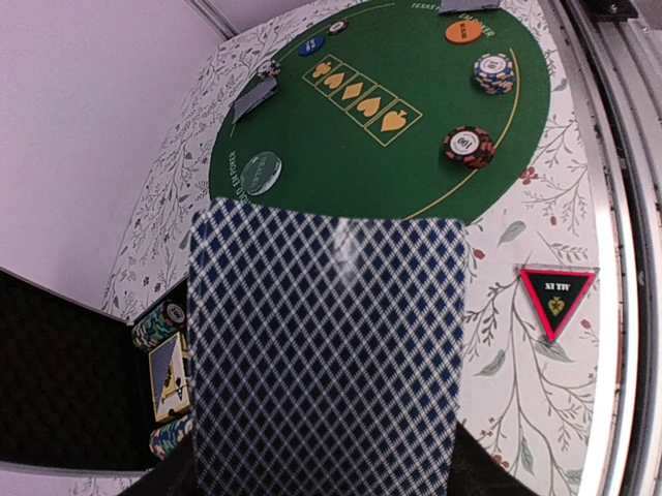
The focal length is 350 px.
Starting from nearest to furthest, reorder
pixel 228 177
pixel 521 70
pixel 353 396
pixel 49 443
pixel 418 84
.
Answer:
1. pixel 353 396
2. pixel 49 443
3. pixel 521 70
4. pixel 418 84
5. pixel 228 177

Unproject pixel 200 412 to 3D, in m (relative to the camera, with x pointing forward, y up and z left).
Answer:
(0.061, -0.034, 0.025)

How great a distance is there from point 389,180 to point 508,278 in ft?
0.492

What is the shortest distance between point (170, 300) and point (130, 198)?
32.6 centimetres

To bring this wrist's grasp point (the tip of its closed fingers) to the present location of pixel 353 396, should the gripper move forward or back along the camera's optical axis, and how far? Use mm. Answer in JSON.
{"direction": "back", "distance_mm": 28}

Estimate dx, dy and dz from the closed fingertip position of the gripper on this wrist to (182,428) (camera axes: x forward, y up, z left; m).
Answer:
(0.207, -0.134, 0.147)

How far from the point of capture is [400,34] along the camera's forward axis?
1.396 ft

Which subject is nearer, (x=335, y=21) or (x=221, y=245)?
(x=221, y=245)

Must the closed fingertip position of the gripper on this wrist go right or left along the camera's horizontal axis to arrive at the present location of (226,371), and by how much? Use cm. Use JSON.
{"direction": "left", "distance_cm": 2.0}

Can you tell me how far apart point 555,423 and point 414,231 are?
0.222 meters

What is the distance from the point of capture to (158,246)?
20.00 inches

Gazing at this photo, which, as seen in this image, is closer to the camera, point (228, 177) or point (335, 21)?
point (228, 177)

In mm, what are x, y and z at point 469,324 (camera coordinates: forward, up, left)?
(252, -63, -108)

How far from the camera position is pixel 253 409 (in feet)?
0.208

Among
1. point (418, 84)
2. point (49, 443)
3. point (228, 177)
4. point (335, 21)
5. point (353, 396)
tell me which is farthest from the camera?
point (335, 21)

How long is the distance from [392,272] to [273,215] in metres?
0.028

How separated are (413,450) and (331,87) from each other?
18.04 inches

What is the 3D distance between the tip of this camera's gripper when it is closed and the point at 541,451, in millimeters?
199

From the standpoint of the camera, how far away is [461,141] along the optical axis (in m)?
0.291

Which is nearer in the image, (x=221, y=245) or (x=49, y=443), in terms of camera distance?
(x=221, y=245)

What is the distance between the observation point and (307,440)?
63 millimetres

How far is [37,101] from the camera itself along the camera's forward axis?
0.424 m

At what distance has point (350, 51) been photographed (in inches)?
18.17

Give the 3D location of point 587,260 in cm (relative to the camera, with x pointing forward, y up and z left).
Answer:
(22.1, -1.3, -19.8)

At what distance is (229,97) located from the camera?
0.587 meters

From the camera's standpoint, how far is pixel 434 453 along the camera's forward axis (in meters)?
0.064

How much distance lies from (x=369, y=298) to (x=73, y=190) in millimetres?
634
